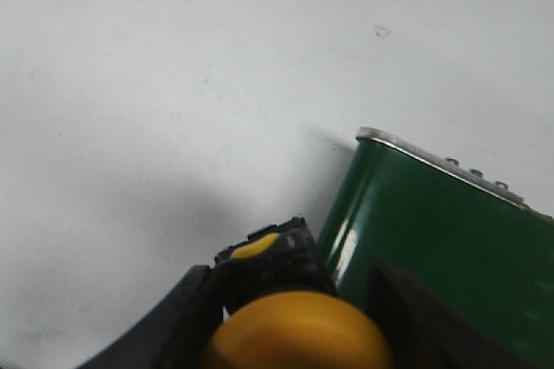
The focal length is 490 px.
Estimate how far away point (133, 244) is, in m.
0.26
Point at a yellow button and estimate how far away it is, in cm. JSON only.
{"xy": [257, 247], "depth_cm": 12.3}
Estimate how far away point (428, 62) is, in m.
0.30
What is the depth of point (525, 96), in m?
0.31
